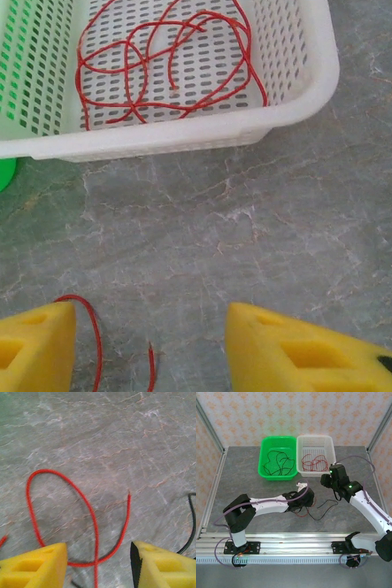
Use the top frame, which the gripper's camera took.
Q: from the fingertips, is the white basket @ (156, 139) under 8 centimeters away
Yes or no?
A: no
